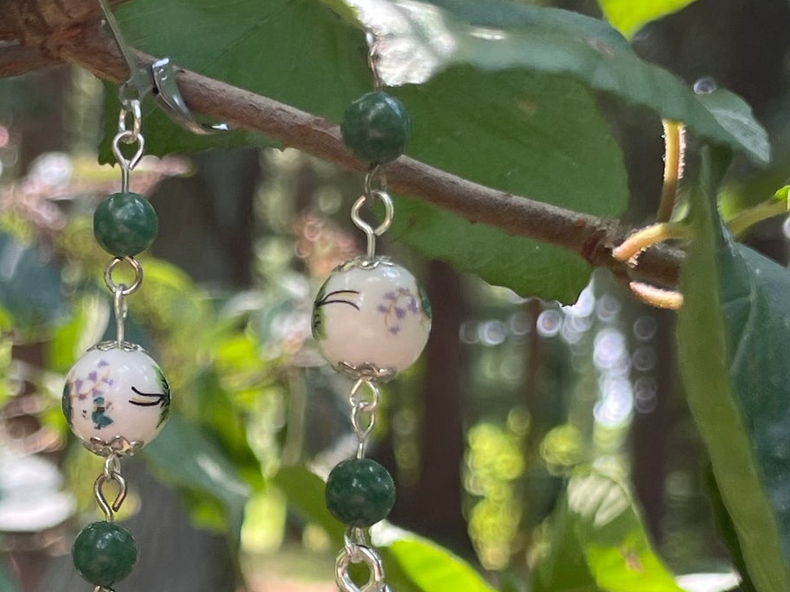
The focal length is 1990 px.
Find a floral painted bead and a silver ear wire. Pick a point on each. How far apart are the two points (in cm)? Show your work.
Floral painted bead: at (372, 316), depth ≈ 18.4 cm
Silver ear wire: at (142, 68), depth ≈ 18.1 cm
Difference across the image ≈ 3.1 cm
Depth difference = 18.4 - 18.1 = 0.3 cm
Straight-line distance = sqrt(difference across the image^2 + depth difference^2) = sqrt(3.1^2 + 0.3^2) = 3.1 cm
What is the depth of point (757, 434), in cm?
15.6
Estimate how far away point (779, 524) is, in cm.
15.4
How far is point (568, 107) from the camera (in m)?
0.193
